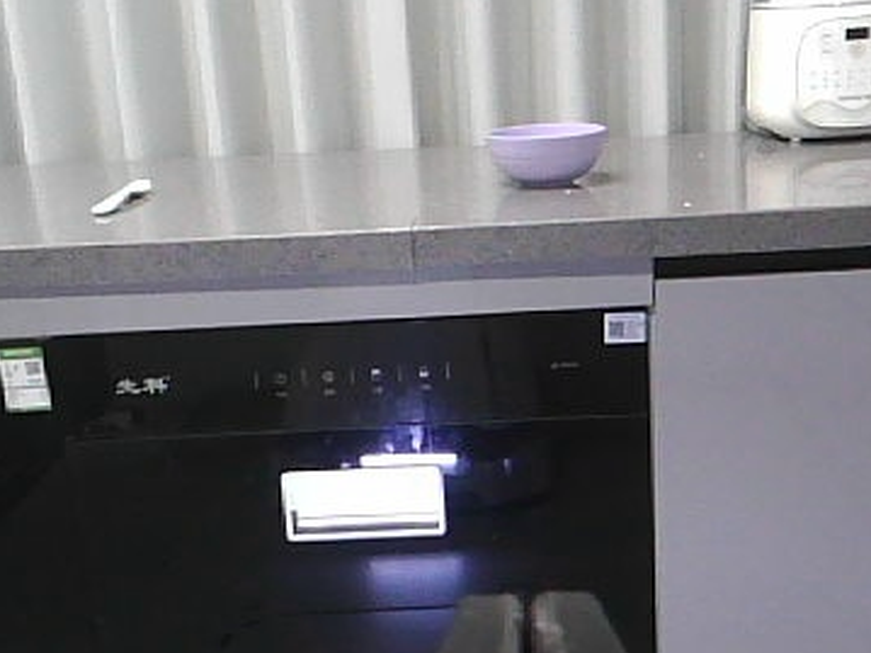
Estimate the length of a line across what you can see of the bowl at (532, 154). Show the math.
True span ≈ 12.2 cm
Endpoints: (491, 154), (598, 154)
Span in the image = 598 − 491 = 107 px
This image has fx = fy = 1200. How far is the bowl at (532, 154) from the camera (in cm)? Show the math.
Distance = focal length × true span / span in the image = 1200 × 12.2 / 107 = 136.8 cm
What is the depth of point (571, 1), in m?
1.649
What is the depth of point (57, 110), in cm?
173.0
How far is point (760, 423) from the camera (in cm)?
118.6
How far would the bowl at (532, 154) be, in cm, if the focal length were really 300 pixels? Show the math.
Distance = focal length × true span / span in the image = 300 × 12.2 / 107 = 34.2 cm
